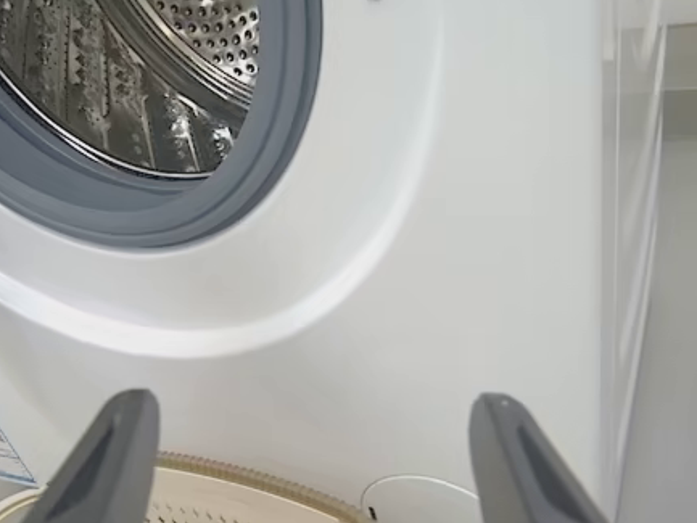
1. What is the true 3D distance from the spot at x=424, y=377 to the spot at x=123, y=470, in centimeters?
39.9 centimeters
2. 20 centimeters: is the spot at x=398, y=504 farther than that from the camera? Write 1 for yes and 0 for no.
1
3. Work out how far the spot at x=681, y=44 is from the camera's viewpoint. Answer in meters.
1.251 meters
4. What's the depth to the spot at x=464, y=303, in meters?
0.437 meters
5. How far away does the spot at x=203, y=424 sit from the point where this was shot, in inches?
22.9 inches
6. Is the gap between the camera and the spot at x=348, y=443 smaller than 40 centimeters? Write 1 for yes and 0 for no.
0
